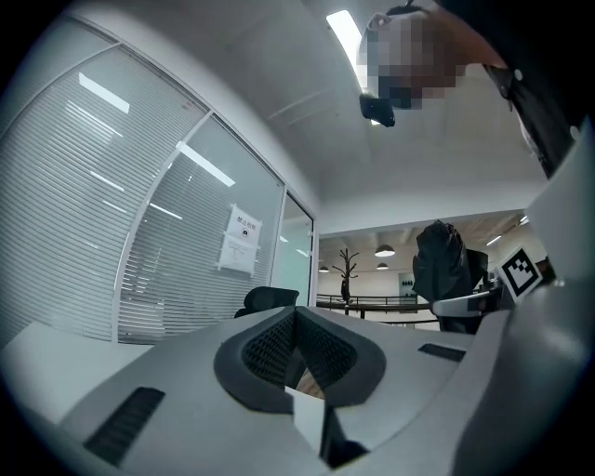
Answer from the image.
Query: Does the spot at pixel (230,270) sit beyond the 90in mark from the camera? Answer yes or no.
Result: No.
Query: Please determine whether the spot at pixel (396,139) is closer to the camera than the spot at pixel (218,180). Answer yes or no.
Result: No.
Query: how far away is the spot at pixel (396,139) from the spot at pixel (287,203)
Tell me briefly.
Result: Approximately 80.8in.
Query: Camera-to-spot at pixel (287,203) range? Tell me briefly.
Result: It's 66.0in away.
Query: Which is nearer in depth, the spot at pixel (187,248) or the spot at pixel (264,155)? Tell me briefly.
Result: the spot at pixel (187,248)
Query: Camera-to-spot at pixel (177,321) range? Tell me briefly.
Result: About 22.1in from the camera.
